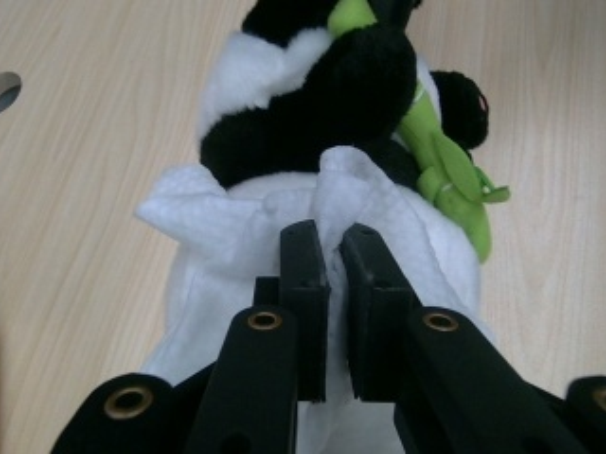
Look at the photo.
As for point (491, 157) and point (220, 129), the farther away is point (491, 157).
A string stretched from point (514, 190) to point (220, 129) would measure 18.8cm.
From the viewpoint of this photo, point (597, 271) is 23.0cm away.
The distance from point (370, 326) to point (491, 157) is 22.5cm.
